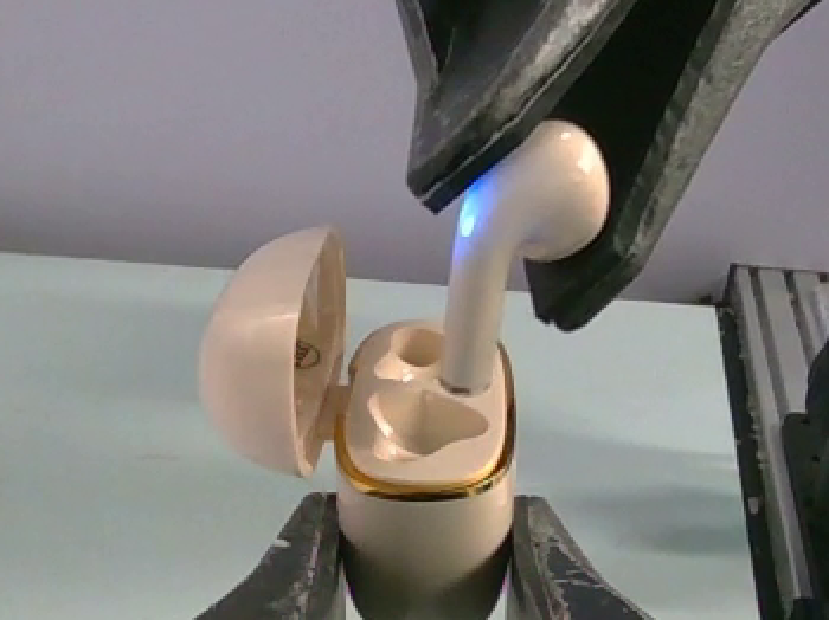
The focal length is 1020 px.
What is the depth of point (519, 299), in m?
0.85
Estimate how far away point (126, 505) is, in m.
0.65
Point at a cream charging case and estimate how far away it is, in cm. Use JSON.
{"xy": [422, 441], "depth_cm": 12.4}
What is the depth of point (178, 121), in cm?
87.4
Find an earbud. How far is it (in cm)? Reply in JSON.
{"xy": [534, 204], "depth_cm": 10.9}
